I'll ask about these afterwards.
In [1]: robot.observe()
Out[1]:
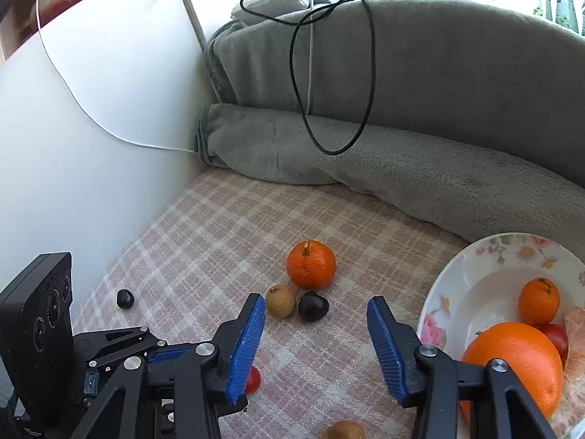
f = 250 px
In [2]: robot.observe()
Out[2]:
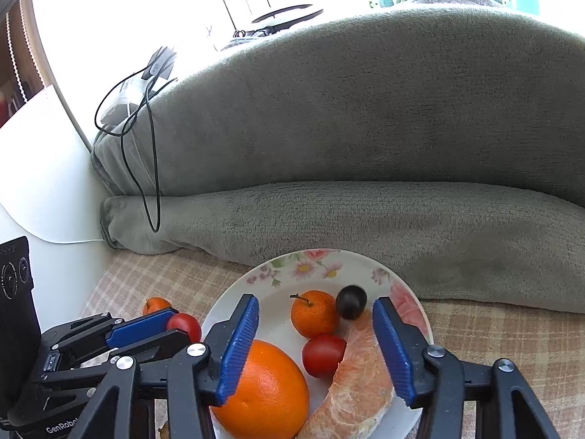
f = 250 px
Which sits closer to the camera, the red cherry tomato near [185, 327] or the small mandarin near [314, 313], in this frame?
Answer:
red cherry tomato
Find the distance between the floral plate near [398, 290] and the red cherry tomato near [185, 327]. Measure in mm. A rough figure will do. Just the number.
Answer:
144
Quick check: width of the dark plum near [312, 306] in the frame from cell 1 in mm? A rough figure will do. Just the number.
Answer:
23
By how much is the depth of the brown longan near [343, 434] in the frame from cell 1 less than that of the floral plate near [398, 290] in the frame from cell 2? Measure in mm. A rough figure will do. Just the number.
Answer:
52
